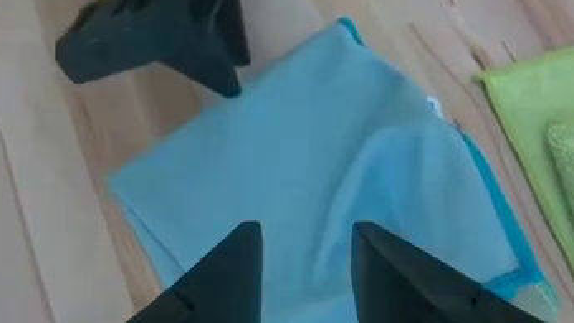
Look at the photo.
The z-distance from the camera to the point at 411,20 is 36 cm.
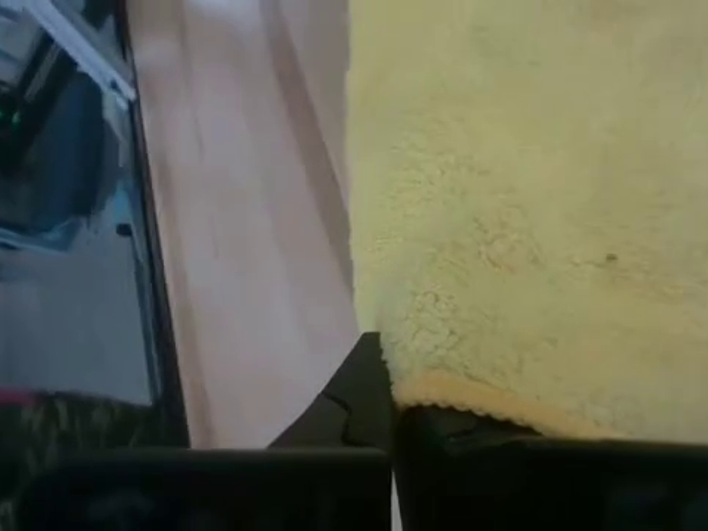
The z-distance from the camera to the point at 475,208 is 14 cm.
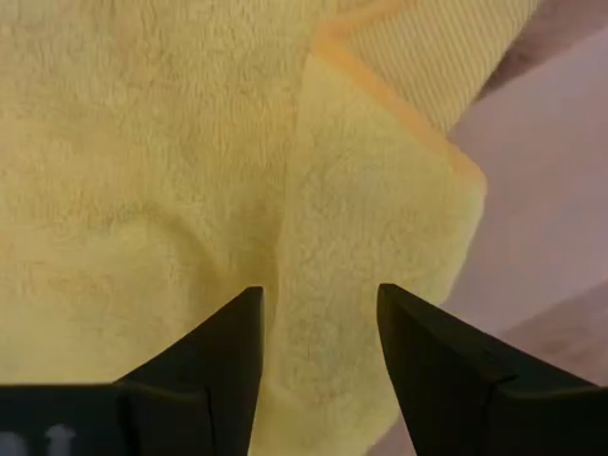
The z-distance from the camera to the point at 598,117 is 14 cm.
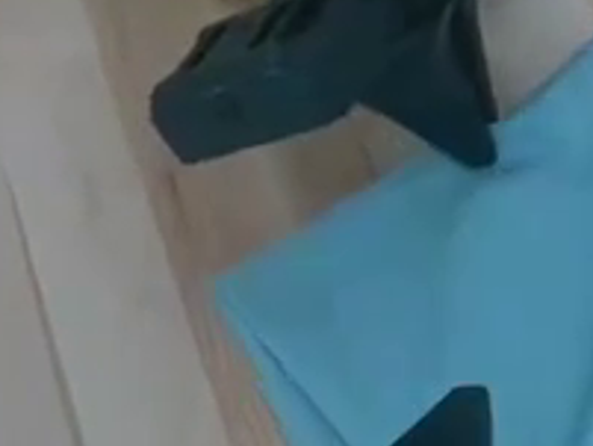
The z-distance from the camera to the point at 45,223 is 36 cm.
